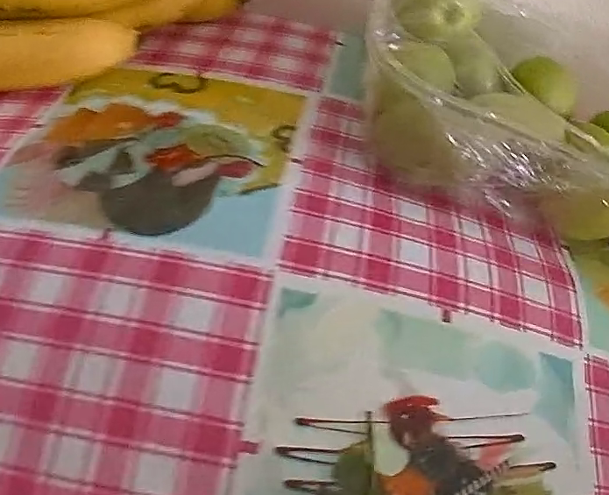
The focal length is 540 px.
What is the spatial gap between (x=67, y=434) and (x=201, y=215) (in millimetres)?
89

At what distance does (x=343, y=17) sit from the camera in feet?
1.023

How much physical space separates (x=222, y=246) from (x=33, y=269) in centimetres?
6.6

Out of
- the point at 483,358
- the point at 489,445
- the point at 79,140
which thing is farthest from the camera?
the point at 79,140

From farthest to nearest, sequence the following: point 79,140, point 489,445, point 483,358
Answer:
point 79,140, point 483,358, point 489,445

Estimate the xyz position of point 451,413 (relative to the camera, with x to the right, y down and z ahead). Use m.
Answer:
(0.047, 0.052, 0.161)

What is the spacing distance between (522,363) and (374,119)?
11.2cm

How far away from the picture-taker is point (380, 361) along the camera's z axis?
168 millimetres

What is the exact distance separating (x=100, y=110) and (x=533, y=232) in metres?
0.200

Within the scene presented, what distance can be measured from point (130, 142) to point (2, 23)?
0.342ft

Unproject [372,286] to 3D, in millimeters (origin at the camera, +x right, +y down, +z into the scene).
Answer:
(24, 14, 186)

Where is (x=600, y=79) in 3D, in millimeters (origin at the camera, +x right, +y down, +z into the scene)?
(177, -120, 295)

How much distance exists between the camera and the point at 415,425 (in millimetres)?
156

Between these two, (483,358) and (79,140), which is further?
(79,140)

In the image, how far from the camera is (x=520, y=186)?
20.6 cm

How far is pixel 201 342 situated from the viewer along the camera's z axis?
0.161 metres

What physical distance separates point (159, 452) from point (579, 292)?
0.177 metres

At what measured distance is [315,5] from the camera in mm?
309

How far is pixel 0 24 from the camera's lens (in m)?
0.218

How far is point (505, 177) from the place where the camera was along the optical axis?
203 millimetres

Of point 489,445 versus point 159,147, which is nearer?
point 489,445

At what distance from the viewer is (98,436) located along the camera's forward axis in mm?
136

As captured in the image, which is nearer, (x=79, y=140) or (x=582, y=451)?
(x=582, y=451)
